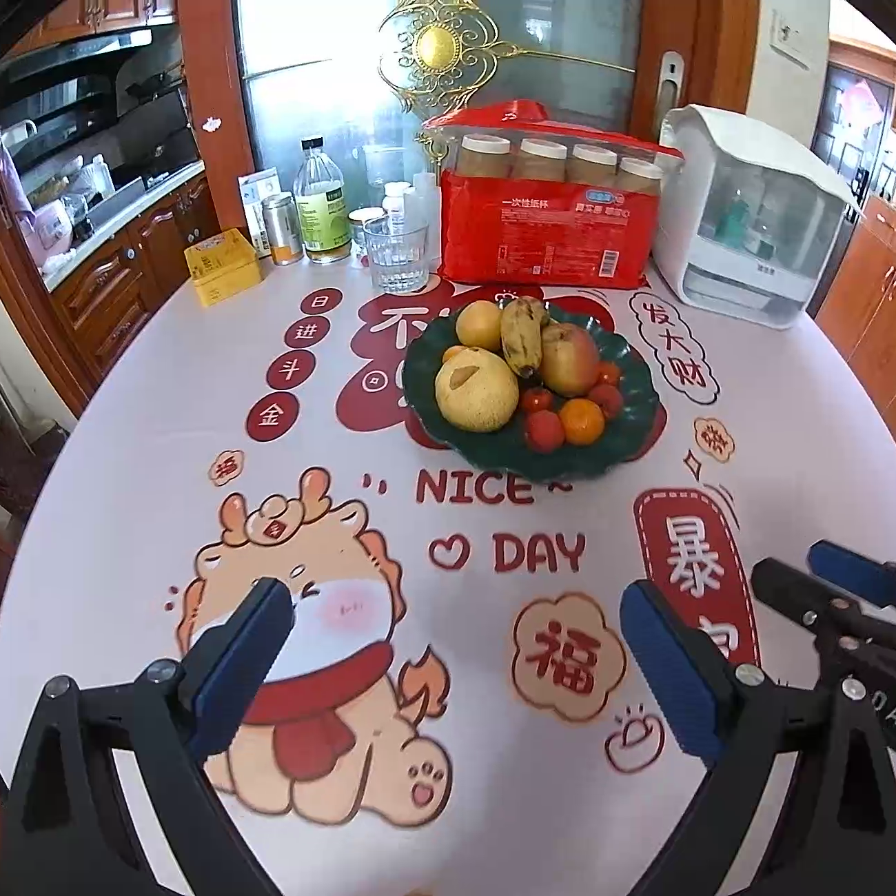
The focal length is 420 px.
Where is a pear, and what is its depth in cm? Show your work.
Location: (476, 390)
Edge pixels: (435, 384), (519, 396)
Span in the image = √((519 - 435)² + (396 - 384)²) = 85 px
Actual span ≈ 6.8 cm
Distance = focal length · actual span / span in the image = 420 · 6.8 / 85 = 33.6 cm
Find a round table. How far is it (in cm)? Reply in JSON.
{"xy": [178, 414], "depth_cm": 38.4}
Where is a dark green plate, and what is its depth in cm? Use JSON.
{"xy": [633, 428], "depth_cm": 34.3}
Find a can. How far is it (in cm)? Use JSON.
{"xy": [282, 228], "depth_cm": 52.3}
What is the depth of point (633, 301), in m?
0.51
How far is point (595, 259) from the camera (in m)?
0.48
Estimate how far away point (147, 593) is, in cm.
27.0
